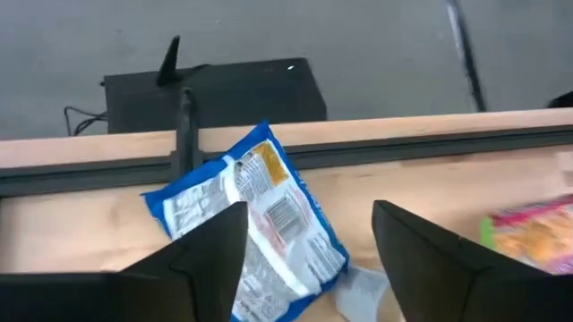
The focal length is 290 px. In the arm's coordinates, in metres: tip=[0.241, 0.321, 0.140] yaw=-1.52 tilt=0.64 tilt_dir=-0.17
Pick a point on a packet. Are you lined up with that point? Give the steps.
Packet: at (295, 253)
Spot straight below the gripper: (276, 230)
Offset right in the picture ~ 0.017 m
Offset up in the picture ~ -0.019 m
Picture right, in the arm's axes = (cos(yaw), sin(yaw)) = (cos(-1.52), sin(-1.52)) = (0.051, -0.999)
Picture up, in the arm's axes = (-sin(yaw), cos(yaw)) = (0.999, 0.051)
Move = offset right * picture right + offset up * picture up = 0.017 * (0.051, -0.999) + (-0.019) * (0.999, 0.051) = (-0.018, -0.018) m
Goal = tip + move = (0.241, 0.321) + (-0.018, -0.018) = (0.223, 0.303) m
Distance to move = sqrt((-0.018)**2 + (-0.018)**2) = 0.025 m
Lined up (within 0.02 m)? 0.025 >= 0.02, so no
